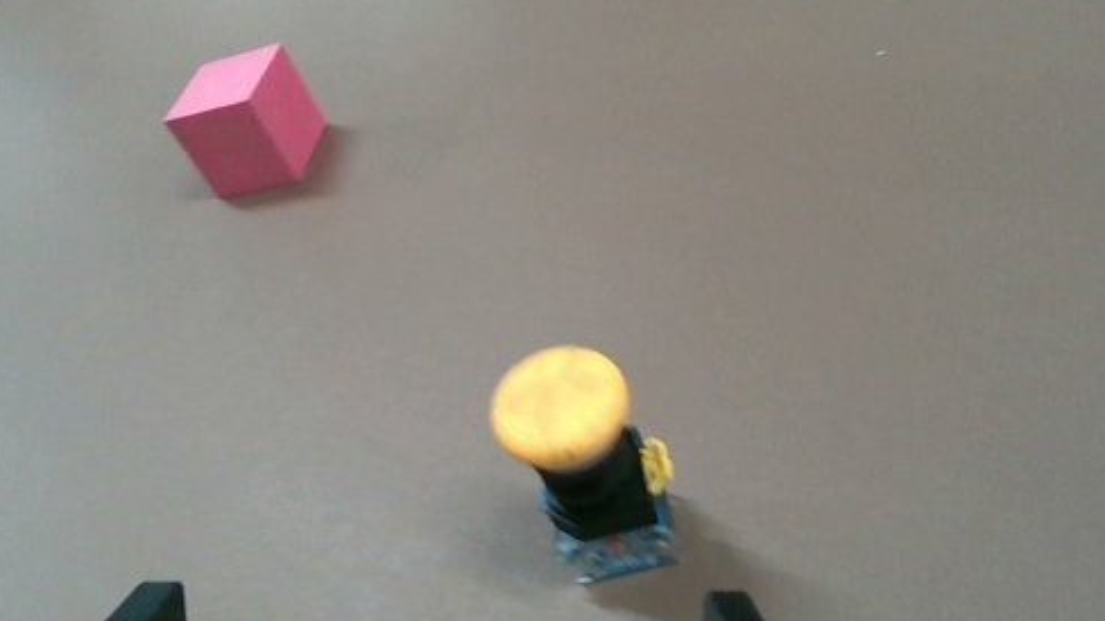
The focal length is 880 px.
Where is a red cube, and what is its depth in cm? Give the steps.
Pixel: (250, 125)
Endpoints: (212, 63), (282, 184)
Size in pixels = √((282 − 212)² + (184 − 63)²) = 140 px
Real size ≈ 8.5 cm
Distance from the camera = focal length × real size / size in pixels = 880 × 8.5 / 140 = 53.4 cm
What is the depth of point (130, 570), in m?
0.352
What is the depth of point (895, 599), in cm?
24.3
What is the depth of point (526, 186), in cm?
43.5
